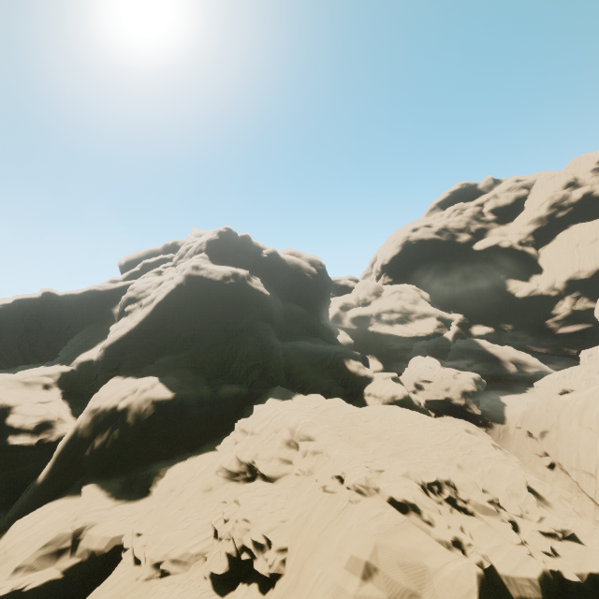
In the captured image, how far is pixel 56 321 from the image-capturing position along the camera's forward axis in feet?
163

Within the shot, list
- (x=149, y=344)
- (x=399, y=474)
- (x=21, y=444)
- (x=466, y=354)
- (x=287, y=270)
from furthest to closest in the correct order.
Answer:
(x=466, y=354), (x=287, y=270), (x=149, y=344), (x=21, y=444), (x=399, y=474)

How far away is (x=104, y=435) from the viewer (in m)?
27.5

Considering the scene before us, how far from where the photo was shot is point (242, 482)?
22047mm

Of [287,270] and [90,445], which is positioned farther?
[287,270]

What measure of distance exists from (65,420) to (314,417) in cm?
2650

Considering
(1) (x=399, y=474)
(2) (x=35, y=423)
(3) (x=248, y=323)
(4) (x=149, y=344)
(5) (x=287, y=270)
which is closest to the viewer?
(1) (x=399, y=474)

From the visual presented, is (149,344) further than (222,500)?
Yes

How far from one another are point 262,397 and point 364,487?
21400mm

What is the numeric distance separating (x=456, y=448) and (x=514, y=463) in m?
5.45

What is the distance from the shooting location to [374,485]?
56.7ft

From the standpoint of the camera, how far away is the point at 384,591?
40.0 feet

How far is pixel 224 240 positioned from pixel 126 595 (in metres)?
50.9

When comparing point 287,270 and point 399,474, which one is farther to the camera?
point 287,270

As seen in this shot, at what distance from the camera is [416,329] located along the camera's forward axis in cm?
7725

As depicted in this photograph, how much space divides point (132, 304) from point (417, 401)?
44.0 meters

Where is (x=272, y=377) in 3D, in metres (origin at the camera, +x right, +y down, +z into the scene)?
(-3.69, 10.82, 41.47)

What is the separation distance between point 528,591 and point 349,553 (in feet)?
29.3

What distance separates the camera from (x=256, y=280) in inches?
2060

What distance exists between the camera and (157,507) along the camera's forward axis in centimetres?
2172

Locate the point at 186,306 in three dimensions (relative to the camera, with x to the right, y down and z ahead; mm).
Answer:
(-16227, 1010, 43094)

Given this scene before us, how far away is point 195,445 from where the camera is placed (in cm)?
3106

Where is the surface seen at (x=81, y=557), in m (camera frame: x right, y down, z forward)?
(-14.18, 16.80, 19.52)
